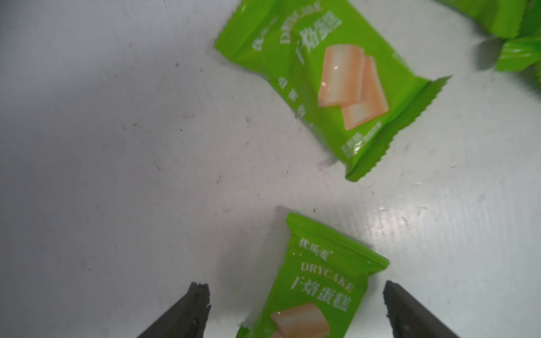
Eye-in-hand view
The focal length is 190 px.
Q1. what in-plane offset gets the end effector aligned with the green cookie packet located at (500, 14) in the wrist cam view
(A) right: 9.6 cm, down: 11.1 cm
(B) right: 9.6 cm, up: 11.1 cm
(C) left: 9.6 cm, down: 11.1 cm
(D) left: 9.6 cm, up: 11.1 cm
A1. B

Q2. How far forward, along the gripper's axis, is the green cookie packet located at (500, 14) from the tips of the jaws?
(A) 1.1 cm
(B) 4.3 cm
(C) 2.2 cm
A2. B

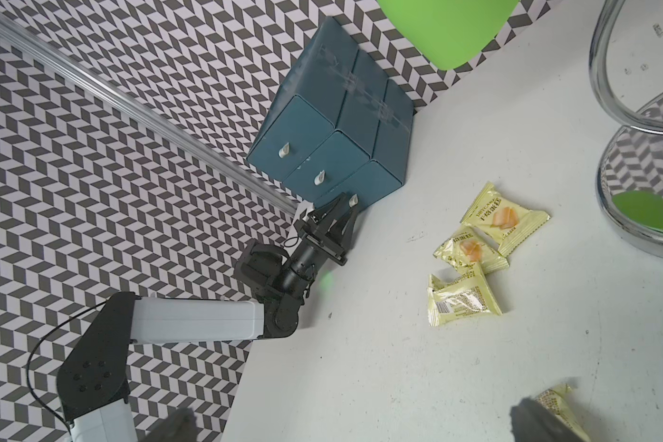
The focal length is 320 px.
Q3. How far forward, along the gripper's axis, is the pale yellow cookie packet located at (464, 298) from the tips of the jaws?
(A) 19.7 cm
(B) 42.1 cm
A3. A

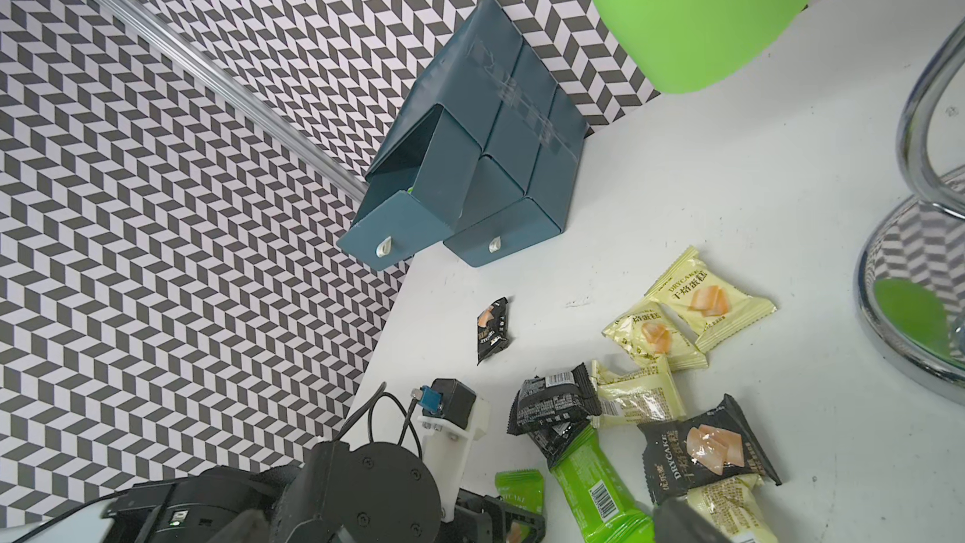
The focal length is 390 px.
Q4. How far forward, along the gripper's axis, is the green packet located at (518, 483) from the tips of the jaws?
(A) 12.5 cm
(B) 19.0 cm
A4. B

